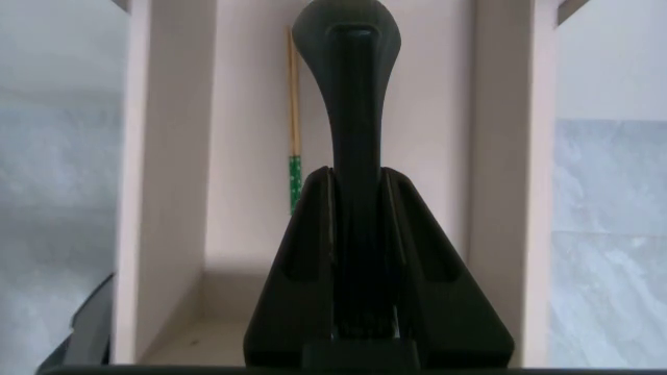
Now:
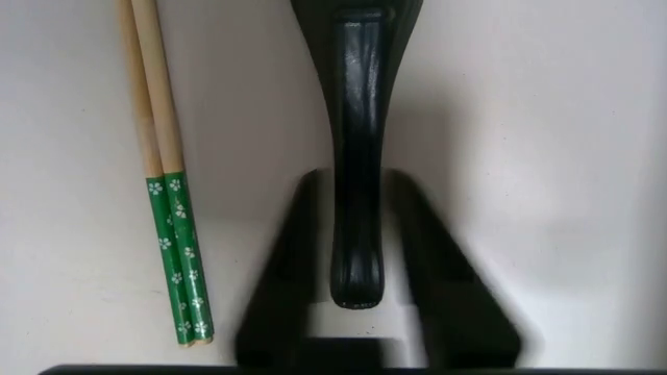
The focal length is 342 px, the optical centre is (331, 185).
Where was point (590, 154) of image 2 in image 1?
[429, 153]
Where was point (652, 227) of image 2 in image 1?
[452, 177]
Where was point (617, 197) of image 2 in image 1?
[439, 167]
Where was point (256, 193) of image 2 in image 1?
[326, 162]
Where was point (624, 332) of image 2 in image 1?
[448, 216]
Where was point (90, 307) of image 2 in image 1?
[266, 200]
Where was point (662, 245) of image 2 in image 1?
[455, 184]
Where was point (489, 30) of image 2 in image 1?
[396, 117]
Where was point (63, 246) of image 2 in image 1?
[262, 177]
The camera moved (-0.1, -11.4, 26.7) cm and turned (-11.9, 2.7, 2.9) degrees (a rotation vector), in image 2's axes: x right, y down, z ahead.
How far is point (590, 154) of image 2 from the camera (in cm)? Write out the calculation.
In image 1: (429, 153)
Lens distortion: small
With the camera's turn undone = (429, 153) rotated by (11.9, -2.7, -2.9) degrees = (412, 75)
Shift in x = 412 − 590 = -178 px
Pixels from centre = 412 − 331 = 81 px
Depth = (focal length × move right − pixels from centre × move ahead) / shift = (342 × (-0.1) − 81 × 26.7) / (-178) = (-34.2 − 2162.7) / (-178) = -2196.9 / (-178) = 12.3 cm
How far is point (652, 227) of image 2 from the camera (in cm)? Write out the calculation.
In image 1: (452, 177)
Lens distortion: small
With the camera's turn undone = (452, 177) rotated by (11.9, -2.7, -2.9) degrees = (435, 99)
Shift in x = 435 − 652 = -217 px
Pixels from centre = 435 − 331 = 104 px
Depth = (focal length × move right − pixels from centre × move ahead) / shift = (342 × (-0.1) − 104 × 26.7) / (-217) = (-34.2 − 2776.8) / (-217) = -2811 / (-217) = 13.0 cm
